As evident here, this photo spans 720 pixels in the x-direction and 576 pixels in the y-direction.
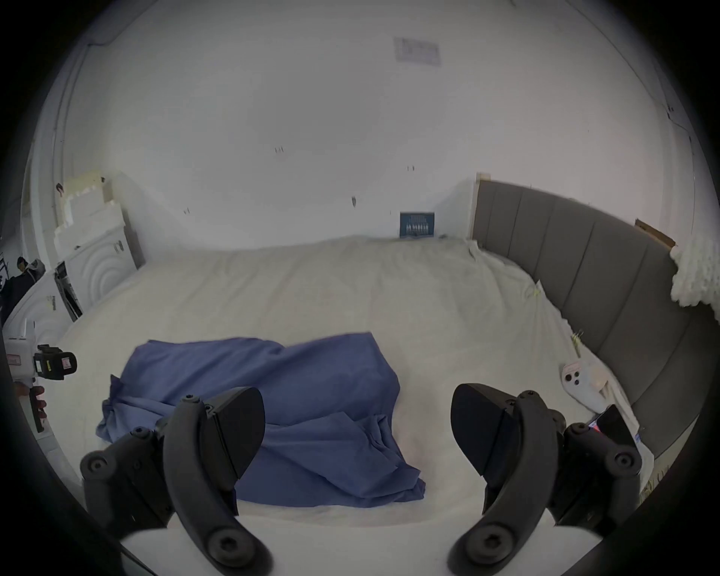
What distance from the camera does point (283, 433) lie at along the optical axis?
9.62 inches

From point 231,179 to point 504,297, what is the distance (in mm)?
1262

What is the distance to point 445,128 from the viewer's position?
0.78 metres

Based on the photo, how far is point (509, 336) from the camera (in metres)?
0.38

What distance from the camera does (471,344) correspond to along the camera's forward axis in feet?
1.25

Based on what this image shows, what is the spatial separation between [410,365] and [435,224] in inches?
34.11

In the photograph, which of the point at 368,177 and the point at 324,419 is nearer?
the point at 324,419

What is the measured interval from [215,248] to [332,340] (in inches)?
42.81

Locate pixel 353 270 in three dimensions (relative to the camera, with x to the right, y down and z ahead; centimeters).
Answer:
(-2.2, -5.8, 68.5)

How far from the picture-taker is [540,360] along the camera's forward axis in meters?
0.31

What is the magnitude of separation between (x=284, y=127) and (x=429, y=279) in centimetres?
92.5

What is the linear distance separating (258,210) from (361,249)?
58.6cm

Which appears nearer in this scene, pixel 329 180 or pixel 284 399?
pixel 284 399

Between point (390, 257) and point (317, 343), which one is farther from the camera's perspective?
point (390, 257)

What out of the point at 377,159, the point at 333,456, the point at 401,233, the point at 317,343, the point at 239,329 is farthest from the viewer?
the point at 401,233

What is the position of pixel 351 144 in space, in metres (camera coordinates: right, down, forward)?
(-0.041, -0.654, 0.831)

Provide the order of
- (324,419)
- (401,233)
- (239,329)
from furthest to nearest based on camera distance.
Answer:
(401,233), (239,329), (324,419)

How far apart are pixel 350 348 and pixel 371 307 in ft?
0.50

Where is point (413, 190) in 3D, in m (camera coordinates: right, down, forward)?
(0.255, -0.474, 0.941)

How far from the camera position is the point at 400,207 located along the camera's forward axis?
0.98 meters

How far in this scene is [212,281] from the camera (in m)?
0.67

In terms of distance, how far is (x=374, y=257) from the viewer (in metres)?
0.78

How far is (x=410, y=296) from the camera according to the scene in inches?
21.26
